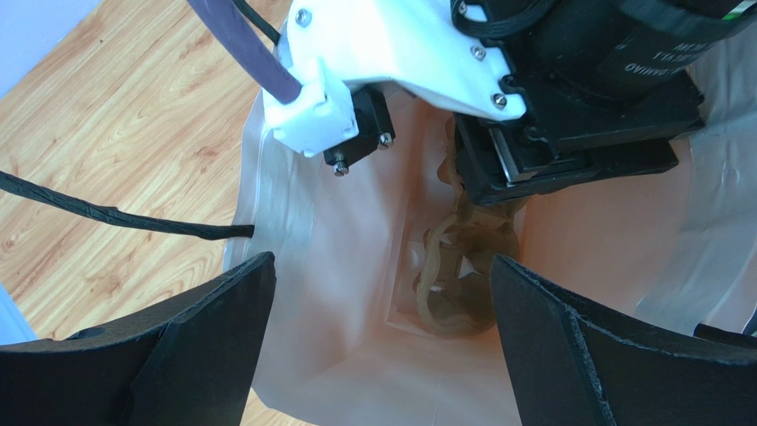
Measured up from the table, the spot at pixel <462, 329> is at 3.8 centimetres.
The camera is 39.1 centimetres above the table.
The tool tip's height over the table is 24.2 centimetres.
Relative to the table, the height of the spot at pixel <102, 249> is 0.0 centimetres.
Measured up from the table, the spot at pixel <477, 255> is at 2.5 centimetres.
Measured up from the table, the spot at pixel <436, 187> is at 1.7 centimetres.
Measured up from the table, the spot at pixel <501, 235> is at 3.7 centimetres.
